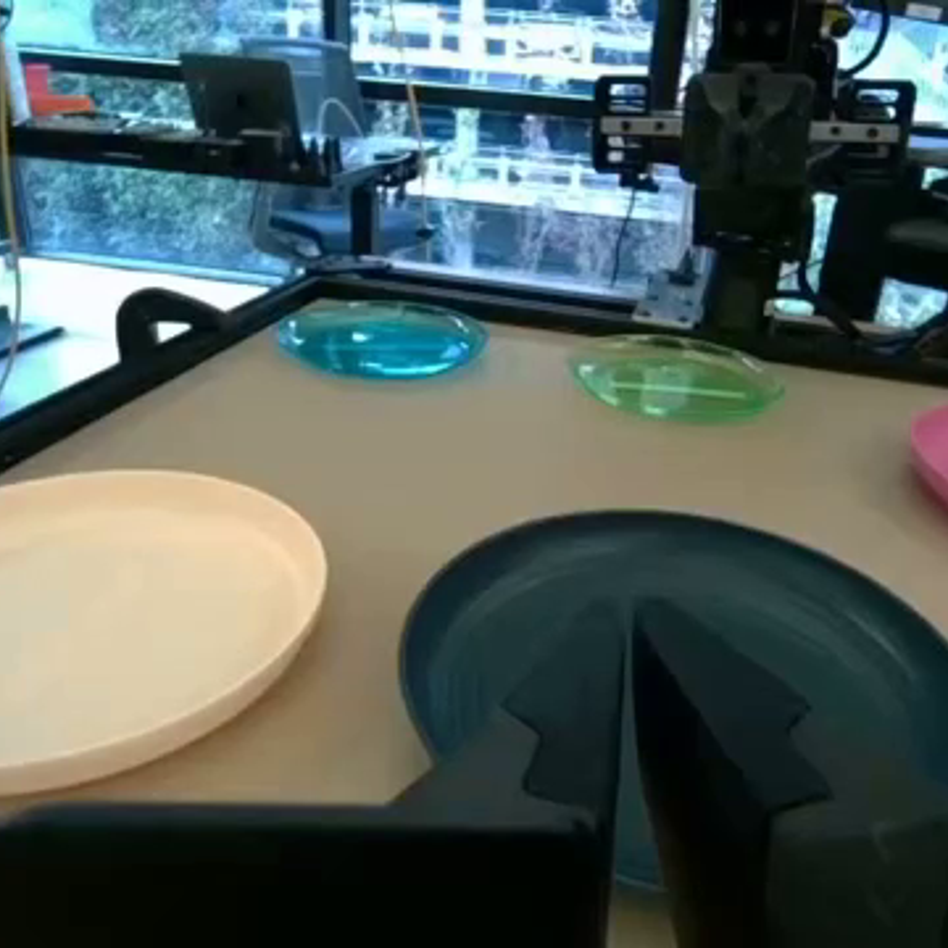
**Question:** Is the cream plate seen at (x=38, y=633) within a radius of 40 cm around the gripper fingertips? Answer yes or no.
**Answer:** yes

**Question:** Which way should I jog the tool to line it up with the dark grey plate seen at (x=804, y=614), left or right?
**Answer:** right

**Question:** how far is the dark grey plate seen at (x=804, y=614) in front of gripper along the direction its pointing
In centimeters, please. Round it. Just the number.
**Answer:** 20

